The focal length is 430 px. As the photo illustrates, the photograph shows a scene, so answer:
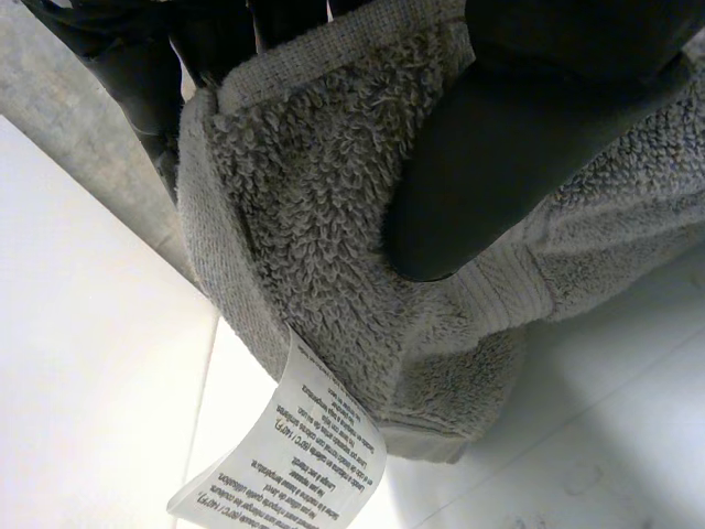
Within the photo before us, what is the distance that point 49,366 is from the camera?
0.38 m

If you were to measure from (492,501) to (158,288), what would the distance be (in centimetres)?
53.7

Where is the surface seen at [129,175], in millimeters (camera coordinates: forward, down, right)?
(638, -137, -333)

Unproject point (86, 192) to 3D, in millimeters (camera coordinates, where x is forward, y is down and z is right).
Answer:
(620, -110, -386)

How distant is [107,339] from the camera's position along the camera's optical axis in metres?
0.46

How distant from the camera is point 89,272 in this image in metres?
0.51

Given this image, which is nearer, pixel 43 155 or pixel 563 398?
pixel 563 398

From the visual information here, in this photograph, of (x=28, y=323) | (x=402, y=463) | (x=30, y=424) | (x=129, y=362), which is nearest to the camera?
(x=402, y=463)

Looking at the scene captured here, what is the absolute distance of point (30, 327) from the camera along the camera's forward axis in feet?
1.27

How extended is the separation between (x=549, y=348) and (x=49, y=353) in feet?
1.35

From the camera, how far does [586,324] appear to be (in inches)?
9.64

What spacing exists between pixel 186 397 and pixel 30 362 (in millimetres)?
173

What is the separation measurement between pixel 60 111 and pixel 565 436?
70.1cm

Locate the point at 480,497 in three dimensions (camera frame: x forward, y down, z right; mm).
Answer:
(214, 114, 63)

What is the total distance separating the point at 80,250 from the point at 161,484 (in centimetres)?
29.7

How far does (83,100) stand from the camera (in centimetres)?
59.0

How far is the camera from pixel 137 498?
36.1cm

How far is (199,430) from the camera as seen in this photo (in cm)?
46.3

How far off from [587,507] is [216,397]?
41.1 cm

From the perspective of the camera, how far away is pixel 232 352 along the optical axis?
558 millimetres

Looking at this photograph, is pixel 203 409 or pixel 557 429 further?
pixel 203 409

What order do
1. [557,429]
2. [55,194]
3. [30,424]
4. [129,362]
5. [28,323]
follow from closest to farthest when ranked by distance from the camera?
[557,429] < [30,424] < [28,323] < [129,362] < [55,194]

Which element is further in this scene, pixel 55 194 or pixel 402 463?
pixel 55 194
